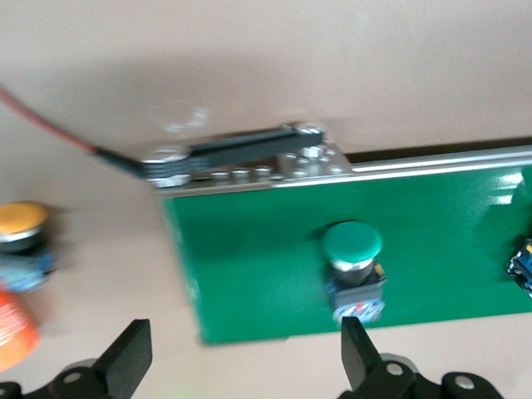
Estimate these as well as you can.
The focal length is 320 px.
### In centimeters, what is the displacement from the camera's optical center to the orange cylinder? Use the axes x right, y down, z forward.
(-25.4, 13.4, 32.6)

